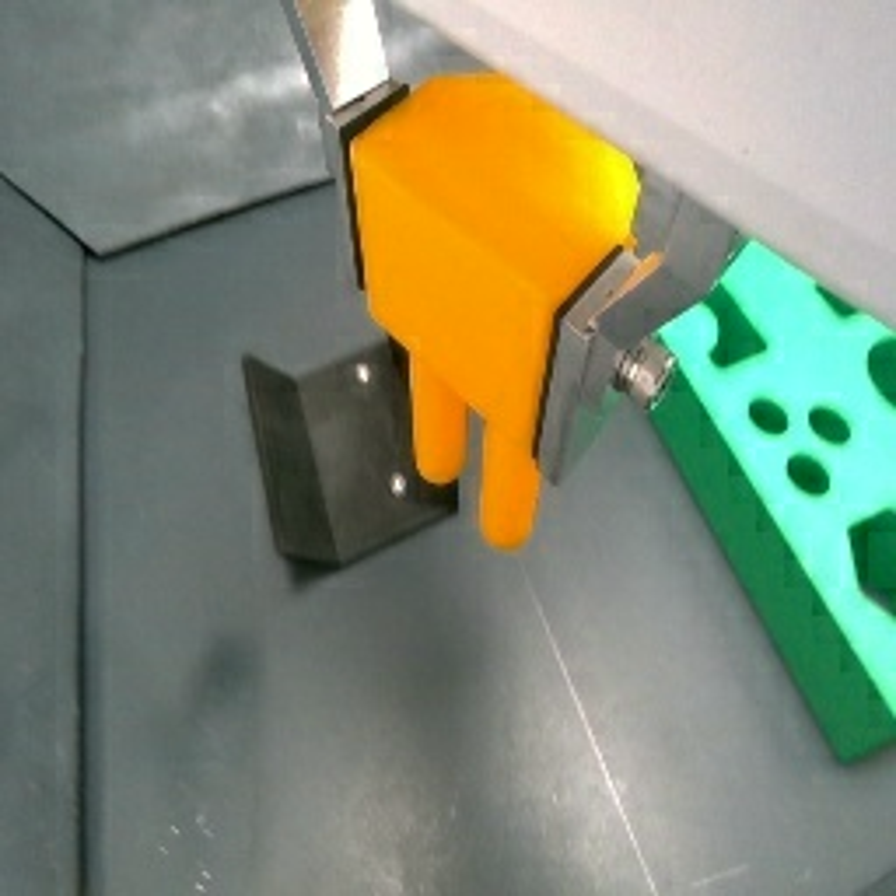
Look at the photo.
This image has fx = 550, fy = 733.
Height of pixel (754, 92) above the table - 10.4 inches
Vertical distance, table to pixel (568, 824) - 0.0 inches
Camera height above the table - 11.6 inches
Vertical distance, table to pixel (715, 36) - 10.5 inches
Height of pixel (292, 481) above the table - 1.0 inches
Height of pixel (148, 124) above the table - 2.2 inches
